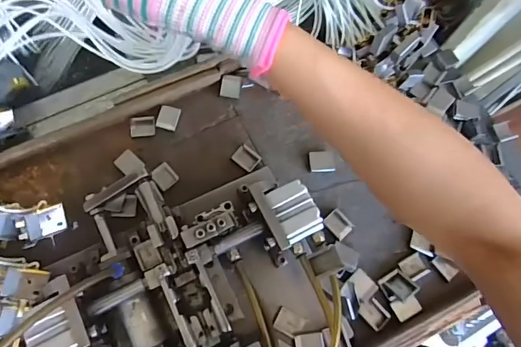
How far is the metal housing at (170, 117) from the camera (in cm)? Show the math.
Edges: (172, 106), (164, 130)
True span ≈ 3.3 cm
Span in pixels = sqrt((172 - 164)^2 + (130 - 106)^2) = 25 px
Focal length ≈ 430 px
Distance from the camera = focal length * true span / span in pixels = 430 * 3.3 / 25 = 56.8 cm
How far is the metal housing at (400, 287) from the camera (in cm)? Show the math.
Edges: (389, 273), (407, 299)
True span ≈ 3.7 cm
Span in pixels = sqrt((407 - 389)^2 + (299 - 273)^2) = 32 px
Distance from the camera = focal length * true span / span in pixels = 430 * 3.7 / 32 = 49.7 cm
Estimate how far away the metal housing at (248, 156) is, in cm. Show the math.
Edges: (236, 149), (257, 167)
True span ≈ 3.6 cm
Span in pixels = sqrt((257 - 236)^2 + (167 - 149)^2) = 28 px
Distance from the camera = focal length * true span / span in pixels = 430 * 3.6 / 28 = 55.3 cm
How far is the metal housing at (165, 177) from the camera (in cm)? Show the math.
Edges: (156, 166), (172, 187)
True span ≈ 3.2 cm
Span in pixels = sqrt((172 - 156)^2 + (187 - 166)^2) = 26 px
Distance from the camera = focal length * true span / span in pixels = 430 * 3.2 / 26 = 52.9 cm
